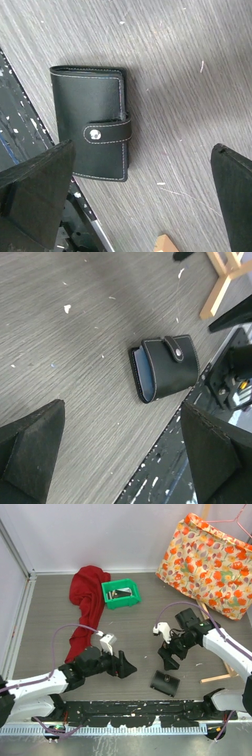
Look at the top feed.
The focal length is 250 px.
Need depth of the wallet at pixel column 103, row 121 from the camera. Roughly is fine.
21 cm
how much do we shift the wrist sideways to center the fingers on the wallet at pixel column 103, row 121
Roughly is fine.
3 cm left
